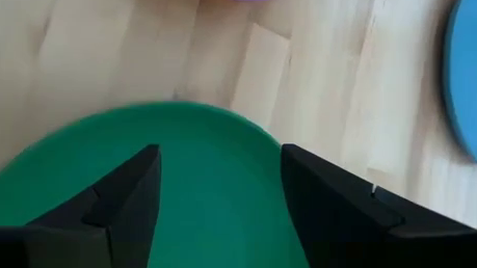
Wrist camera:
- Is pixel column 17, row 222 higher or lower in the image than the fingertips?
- Lower.
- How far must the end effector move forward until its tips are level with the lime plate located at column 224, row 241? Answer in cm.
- 9.8 cm.
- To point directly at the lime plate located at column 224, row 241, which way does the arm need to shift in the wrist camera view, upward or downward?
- Down.
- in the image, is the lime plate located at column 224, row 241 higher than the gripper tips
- No.
